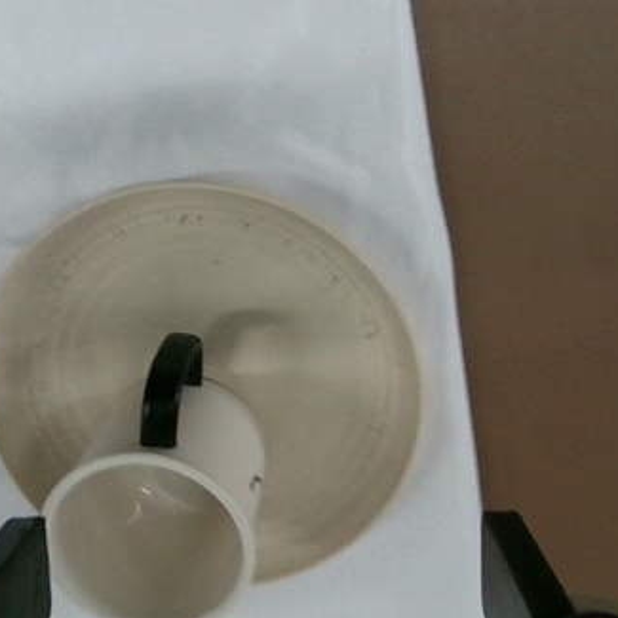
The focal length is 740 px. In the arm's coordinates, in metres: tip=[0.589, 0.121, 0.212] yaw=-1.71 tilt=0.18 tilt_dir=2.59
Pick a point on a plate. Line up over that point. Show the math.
Plate: pixel (301, 305)
Spot straight below the gripper: (319, 259)
Offset right in the image ≈ -0.010 m
Offset up in the image ≈ -0.025 m
Image right, in the arm's axes = (cos(yaw), sin(yaw)) = (cos(-1.71), sin(-1.71)) = (-0.139, -0.990)
Image up, in the arm's axes = (-sin(yaw), cos(yaw)) = (0.990, -0.139)
Move = offset right * image right + offset up * image up = -0.010 * (-0.139, -0.990) + (-0.025) * (0.990, -0.139) = (-0.023, 0.013) m
Goal = tip + move = (0.589, 0.121) + (-0.023, 0.013) = (0.566, 0.134) m
Length of the move = sqrt((-0.023)^2 + 0.013^2) = 0.026 m
Lined up before the move (within 0.02 m)? 0.026 >= 0.02, so no
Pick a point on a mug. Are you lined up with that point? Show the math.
Mug: pixel (158, 539)
Spot straight below the gripper: (319, 259)
Offset right in the image ≈ -0.091 m
Offset up in the image ≈ -0.161 m
Image right, in the arm's axes = (cos(yaw), sin(yaw)) = (cos(-1.71), sin(-1.71)) = (-0.139, -0.990)
Image up, in the arm's axes = (-sin(yaw), cos(yaw)) = (0.990, -0.139)
Move = offset right * image right + offset up * image up = -0.091 * (-0.139, -0.990) + (-0.161) * (0.990, -0.139) = (-0.147, 0.112) m
Goal = tip + move = (0.589, 0.121) + (-0.147, 0.112) = (0.442, 0.233) m
Length of the move = sqrt((-0.147)^2 + 0.112^2) = 0.185 m
Lined up (within 0.02 m)? 0.185 >= 0.02, so no
